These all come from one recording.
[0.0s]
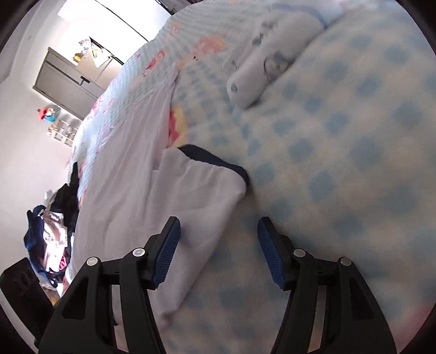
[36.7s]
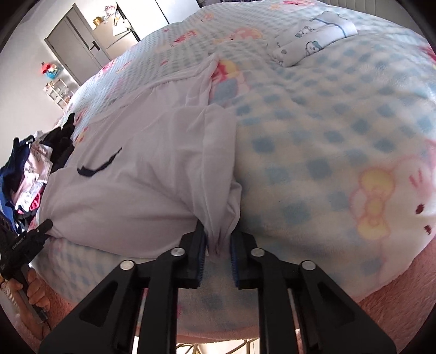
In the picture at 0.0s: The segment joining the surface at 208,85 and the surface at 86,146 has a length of 81.1 centimetres.
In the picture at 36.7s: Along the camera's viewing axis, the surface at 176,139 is 12.7 centimetres out.
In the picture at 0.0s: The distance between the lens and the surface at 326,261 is 6.4 centimetres.
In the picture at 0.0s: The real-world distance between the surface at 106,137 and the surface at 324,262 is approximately 60.2 centimetres.
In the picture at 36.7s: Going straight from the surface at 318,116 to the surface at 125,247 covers 20.5 centimetres.
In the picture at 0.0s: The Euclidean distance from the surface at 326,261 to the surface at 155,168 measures 19.8 centimetres.
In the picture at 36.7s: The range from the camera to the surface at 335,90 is 12.1 centimetres.
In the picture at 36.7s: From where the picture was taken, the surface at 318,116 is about 11.9 centimetres away.
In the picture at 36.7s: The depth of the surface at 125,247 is 12.5 centimetres.
